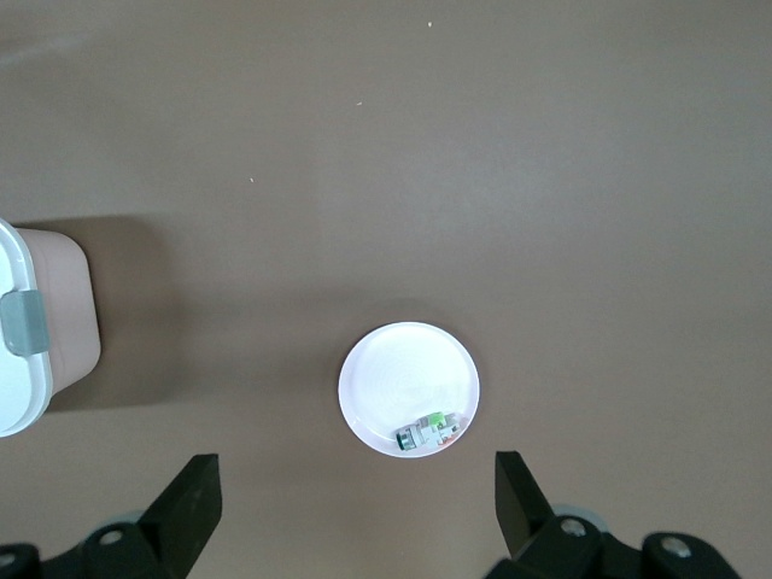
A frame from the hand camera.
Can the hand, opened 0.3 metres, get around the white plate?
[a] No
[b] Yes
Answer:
b
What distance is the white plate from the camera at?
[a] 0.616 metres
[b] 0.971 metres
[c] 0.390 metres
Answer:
a
